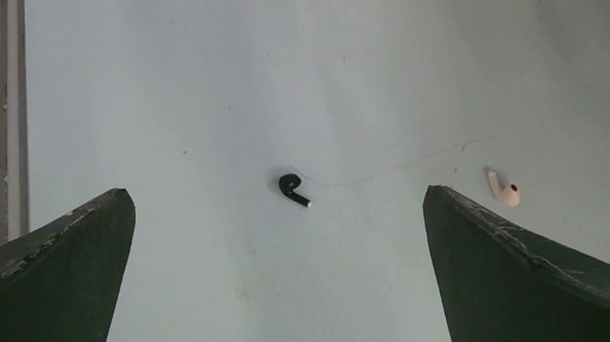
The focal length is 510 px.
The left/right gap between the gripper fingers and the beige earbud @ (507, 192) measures 0.17m right.
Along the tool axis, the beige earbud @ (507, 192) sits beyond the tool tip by 0.13m.
